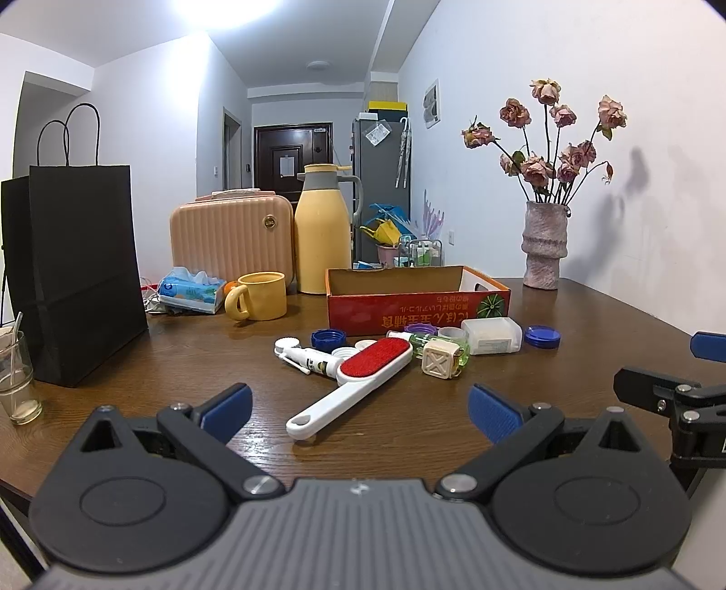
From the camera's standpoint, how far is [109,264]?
1.542ft

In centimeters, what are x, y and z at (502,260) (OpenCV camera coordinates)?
(68.7, -21.0, 154.4)

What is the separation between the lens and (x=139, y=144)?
2.399 metres

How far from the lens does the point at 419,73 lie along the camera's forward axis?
2.547 meters

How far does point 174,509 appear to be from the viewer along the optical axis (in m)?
0.046

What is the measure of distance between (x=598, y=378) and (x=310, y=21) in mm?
3494

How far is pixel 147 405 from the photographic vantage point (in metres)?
0.352

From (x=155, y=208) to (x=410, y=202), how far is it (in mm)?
2482

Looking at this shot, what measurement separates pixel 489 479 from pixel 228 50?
13.575 feet

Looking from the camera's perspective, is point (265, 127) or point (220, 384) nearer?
point (220, 384)

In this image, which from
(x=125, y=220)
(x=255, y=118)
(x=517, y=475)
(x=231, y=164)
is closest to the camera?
(x=517, y=475)

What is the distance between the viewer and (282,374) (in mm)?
449

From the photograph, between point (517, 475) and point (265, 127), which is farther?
point (265, 127)

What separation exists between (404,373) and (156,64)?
3570mm

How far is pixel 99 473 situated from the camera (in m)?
0.049

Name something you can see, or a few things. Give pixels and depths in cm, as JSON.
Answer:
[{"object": "lint brush", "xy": [351, 383], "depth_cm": 38.4}, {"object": "wooden table", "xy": [590, 363], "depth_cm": 44.0}, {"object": "open cardboard box", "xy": [417, 299], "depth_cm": 55.8}, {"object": "small tube", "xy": [313, 361], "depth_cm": 43.8}]

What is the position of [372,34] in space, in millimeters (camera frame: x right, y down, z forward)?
(114, -2768, 2683)

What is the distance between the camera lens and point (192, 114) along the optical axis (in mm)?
2413
